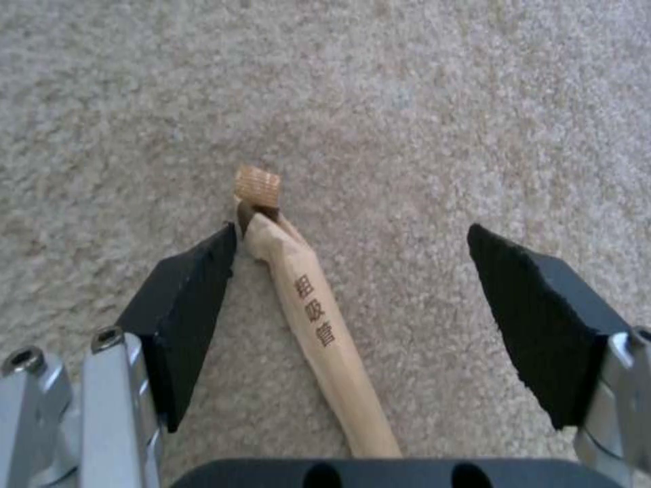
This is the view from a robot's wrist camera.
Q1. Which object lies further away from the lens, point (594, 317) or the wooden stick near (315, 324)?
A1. The wooden stick near (315, 324) is the more distant one.

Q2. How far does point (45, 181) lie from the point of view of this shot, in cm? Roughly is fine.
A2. 12 centimetres.

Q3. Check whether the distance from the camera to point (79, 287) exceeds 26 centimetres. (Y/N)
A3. N

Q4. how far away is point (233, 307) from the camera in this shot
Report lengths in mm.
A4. Close to 124 millimetres.

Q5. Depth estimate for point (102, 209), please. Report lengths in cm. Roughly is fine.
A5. It's 12 centimetres away.

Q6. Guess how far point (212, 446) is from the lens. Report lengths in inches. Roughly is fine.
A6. Roughly 4 inches.

